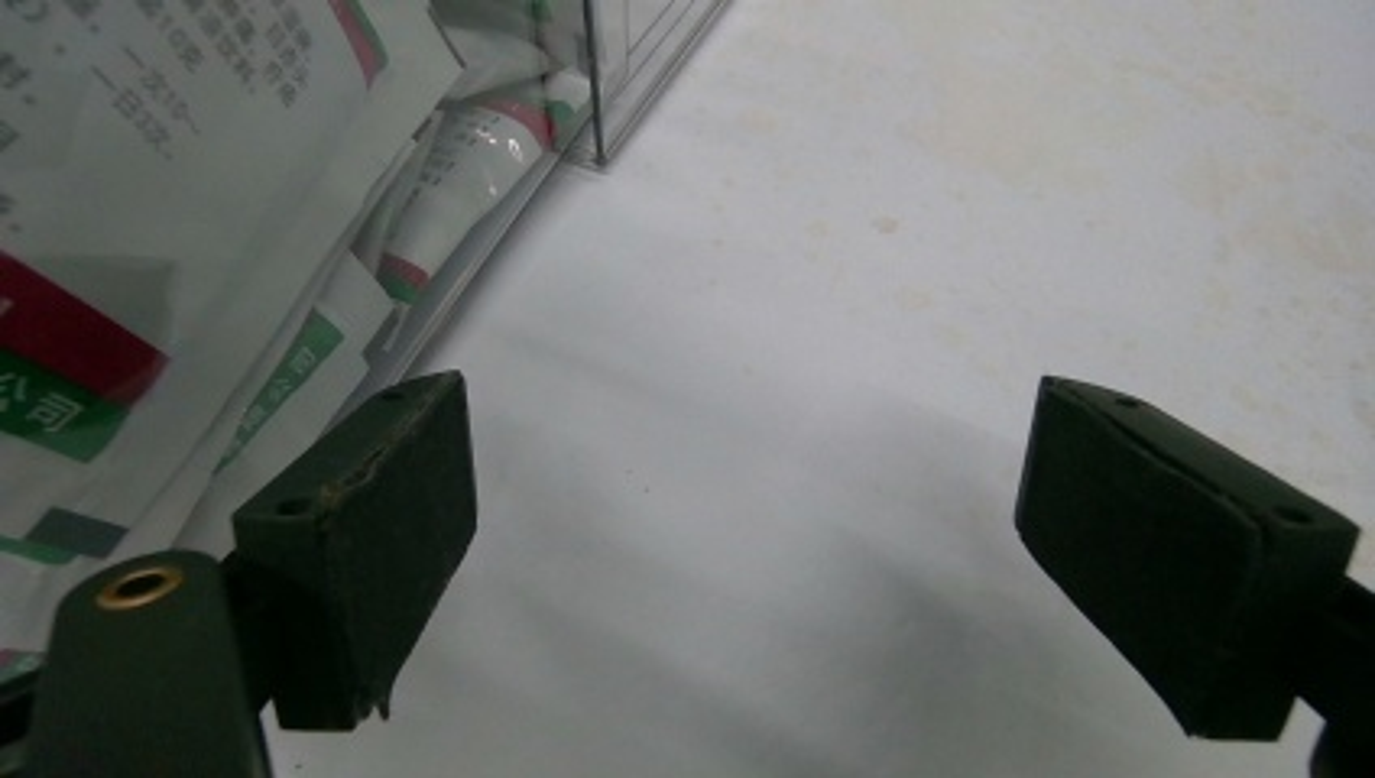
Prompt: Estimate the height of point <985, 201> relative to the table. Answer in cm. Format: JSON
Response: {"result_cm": 0.0}

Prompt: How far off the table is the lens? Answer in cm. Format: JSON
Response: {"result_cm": 11.4}

